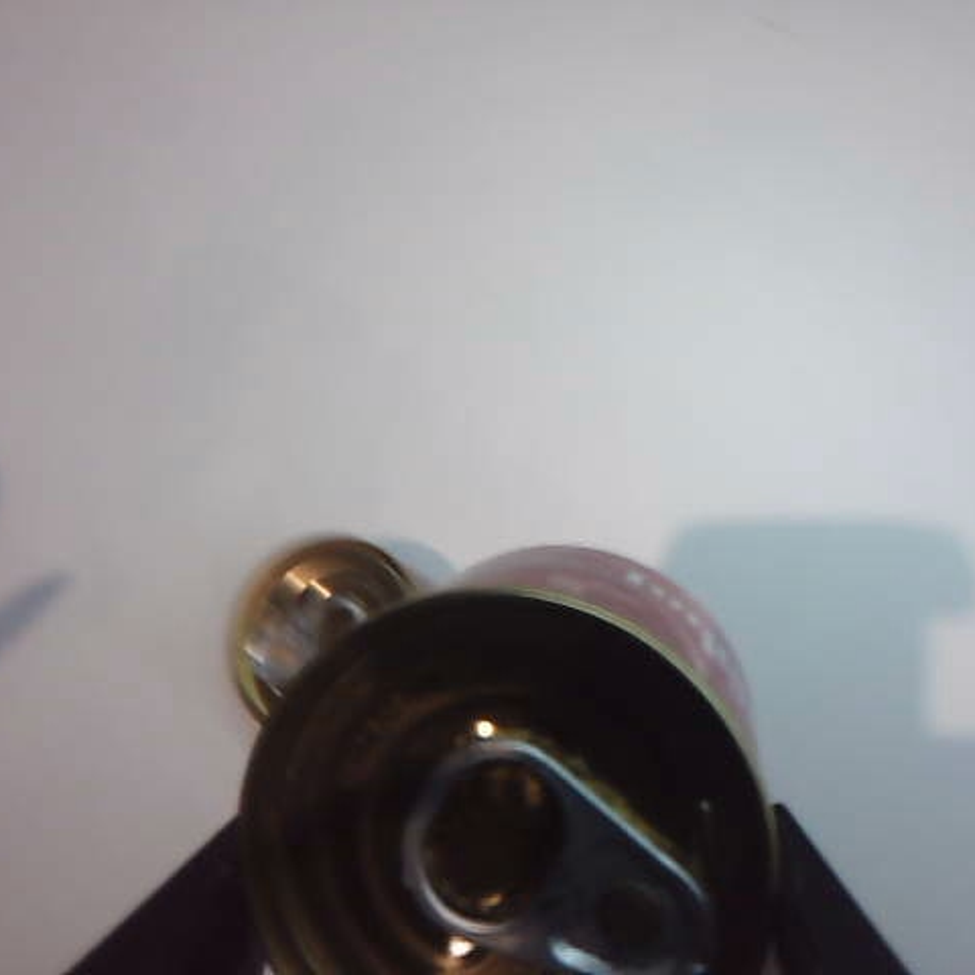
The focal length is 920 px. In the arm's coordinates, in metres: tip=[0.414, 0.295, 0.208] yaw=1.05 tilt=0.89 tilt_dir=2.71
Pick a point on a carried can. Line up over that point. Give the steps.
Carried can: at (516, 813)
Spot straight below the gripper: (520, 844)
Gap right in the image ≈ 0.002 m
Gap up in the image ≈ 0.003 m
Image right, in the arm's axes = (cos(yaw), sin(yaw)) = (cos(1.05), sin(1.05)) = (0.498, 0.867)
Image up, in the arm's axes = (-sin(yaw), cos(yaw)) = (-0.867, 0.498)
Move = gap right × image right + gap up × image up = 0.002 × (0.498, 0.867) + 0.003 × (-0.867, 0.498) = (-0.002, 0.003) m
Goal = tip + move = (0.414, 0.295) + (-0.002, 0.003) = (0.412, 0.298) m
Length of the move = √((-0.002)² + 0.003²) = 0.004 m
Lined up before the move (within 0.02 m)? 0.004 < 0.02, so yes
